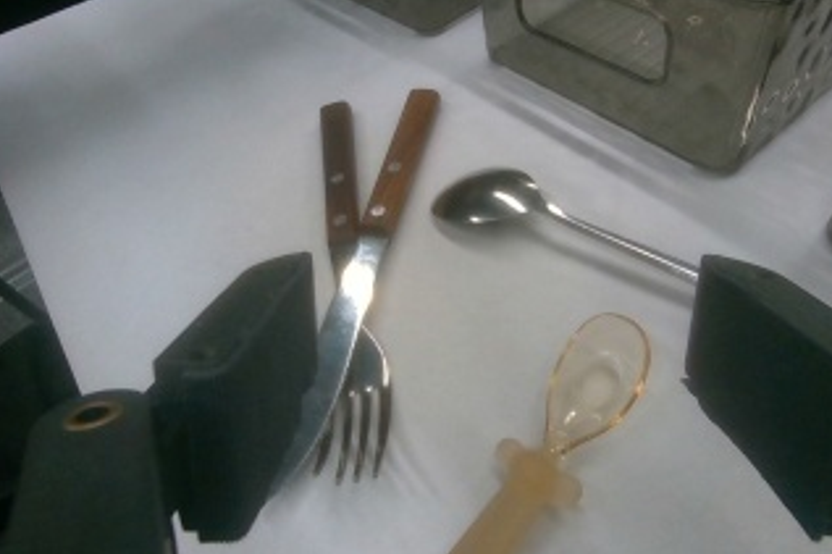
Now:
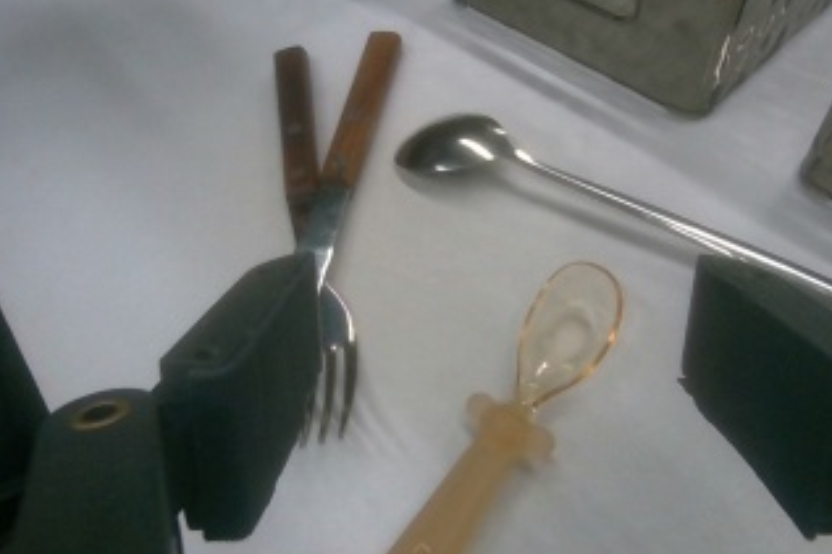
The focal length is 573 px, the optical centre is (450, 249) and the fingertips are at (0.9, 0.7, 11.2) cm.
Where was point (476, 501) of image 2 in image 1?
[504, 545]
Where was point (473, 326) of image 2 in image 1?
[504, 373]
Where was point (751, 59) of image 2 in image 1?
[778, 120]
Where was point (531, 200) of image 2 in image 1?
[562, 253]
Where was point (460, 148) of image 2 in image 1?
[494, 200]
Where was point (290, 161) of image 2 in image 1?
[332, 209]
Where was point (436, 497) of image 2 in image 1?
[466, 540]
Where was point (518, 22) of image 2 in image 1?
[550, 81]
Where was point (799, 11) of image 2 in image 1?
[823, 76]
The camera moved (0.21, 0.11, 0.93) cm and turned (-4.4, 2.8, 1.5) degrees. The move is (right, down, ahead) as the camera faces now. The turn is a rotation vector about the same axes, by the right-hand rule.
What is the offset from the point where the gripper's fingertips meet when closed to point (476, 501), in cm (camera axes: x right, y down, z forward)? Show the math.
Match in image 1: (504, 545)
Lens distortion: small, but the shift is too small to rely on once the turn is undone
Depth ≈ 14.8 cm
Right of the camera = (x − centre x) × depth ÷ focal length = (476 − 450) × 14.8 ÷ 573 = 0.7 cm
Down from the camera = (y − centre y) × depth ÷ focal length = (501 − 249) × 14.8 ÷ 573 = 6.5 cm
Offset = (right, down, depth) − fingertips = (0.7, 6.5, 14.8) − (0.9, 0.7, 11.2) = (-0.2, 5.8, 3.6) cm
Between the fingers? no
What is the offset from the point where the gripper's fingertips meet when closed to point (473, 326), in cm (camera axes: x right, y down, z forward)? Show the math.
Match in image 1: (504, 373)
Lens distortion: small
Without the rotation = (504, 373) rotated by (4.4, -2.8, -1.5) degrees = (478, 326)
Parallax in x = 478 − 473 = 5 px, too small to triangulate
Depth ≈ 18.9 cm
Right of the camera = (x − centre x) × depth ÷ focal length = (473 − 450) × 18.9 ÷ 573 = 0.8 cm
Down from the camera = (y − centre y) × depth ÷ focal length = (326 − 249) × 18.9 ÷ 573 = 2.5 cm
Offset = (right, down, depth) − fingertips = (0.8, 2.5, 18.9) − (0.9, 0.7, 11.2) = (-0.1, 1.8, 7.7) cm
Between the fingers? no
